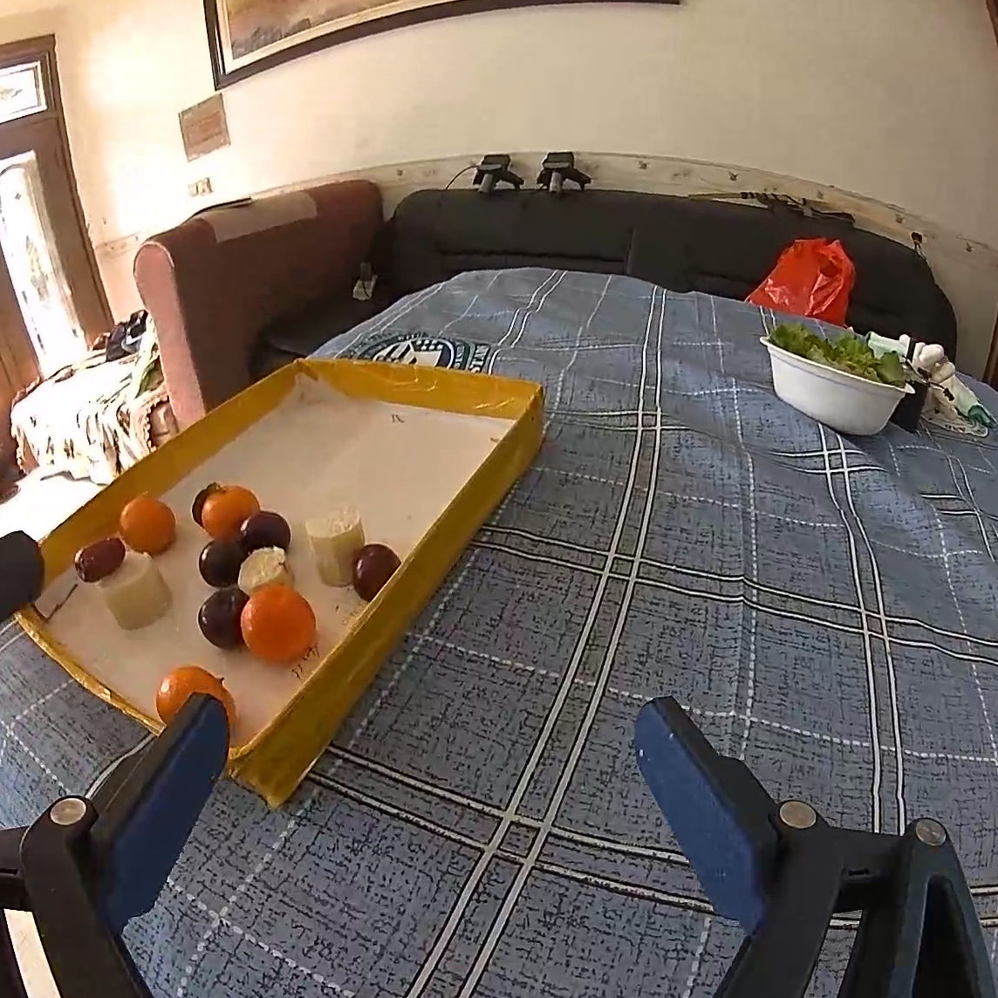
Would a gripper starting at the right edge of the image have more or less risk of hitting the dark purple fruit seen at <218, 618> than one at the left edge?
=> less
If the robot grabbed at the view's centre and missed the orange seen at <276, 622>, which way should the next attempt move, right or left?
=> left
